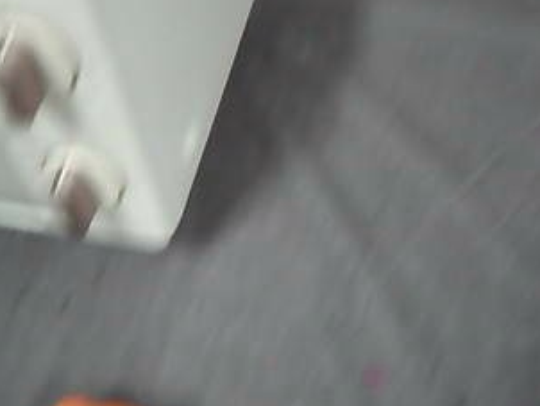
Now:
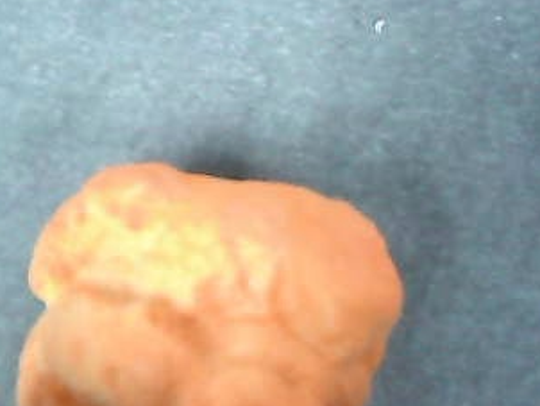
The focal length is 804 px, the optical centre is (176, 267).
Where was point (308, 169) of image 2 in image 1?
out of view
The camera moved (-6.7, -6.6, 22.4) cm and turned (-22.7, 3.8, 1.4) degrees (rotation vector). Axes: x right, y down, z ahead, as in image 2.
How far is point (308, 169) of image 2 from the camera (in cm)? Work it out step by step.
Same point in image 1: out of view, so can't triangulate
Depth ≈ 15.0 cm
